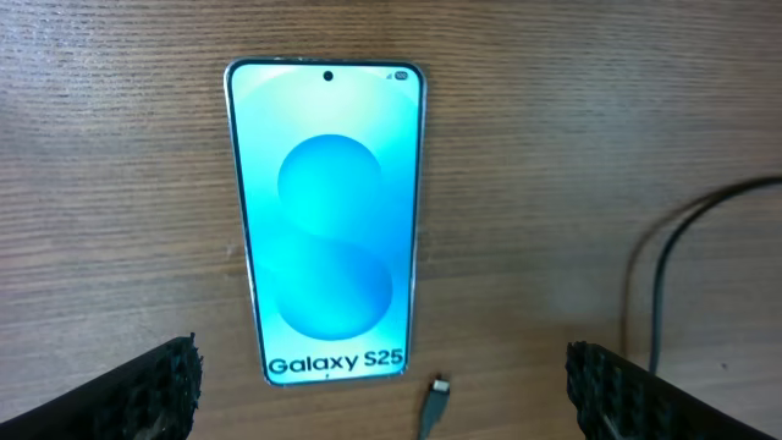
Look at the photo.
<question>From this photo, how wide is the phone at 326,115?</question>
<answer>Something like 7.0 cm.</answer>
